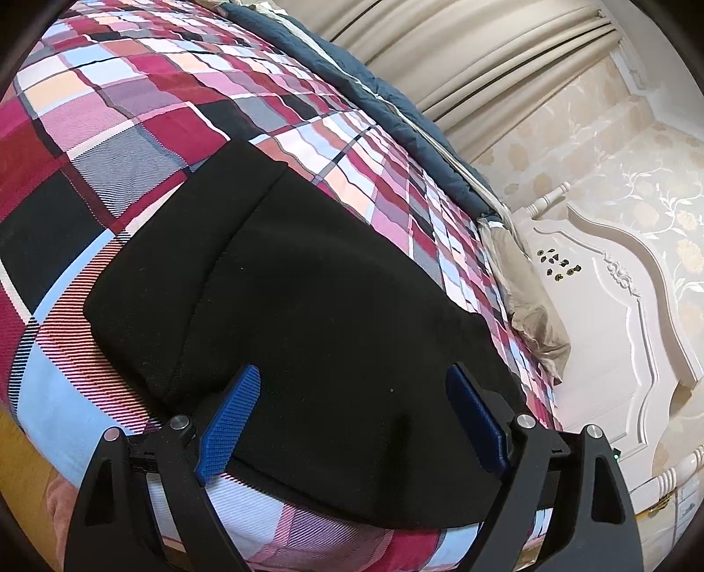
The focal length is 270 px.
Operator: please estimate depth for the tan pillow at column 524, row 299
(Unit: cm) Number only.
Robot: 55.6
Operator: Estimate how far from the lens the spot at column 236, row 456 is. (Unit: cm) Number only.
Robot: 8.3
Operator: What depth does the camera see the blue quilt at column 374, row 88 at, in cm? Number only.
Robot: 67.9
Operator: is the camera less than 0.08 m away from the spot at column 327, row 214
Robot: no
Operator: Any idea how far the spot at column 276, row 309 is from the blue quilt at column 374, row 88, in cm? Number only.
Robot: 87.6
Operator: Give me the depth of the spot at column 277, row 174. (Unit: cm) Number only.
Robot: 14.7
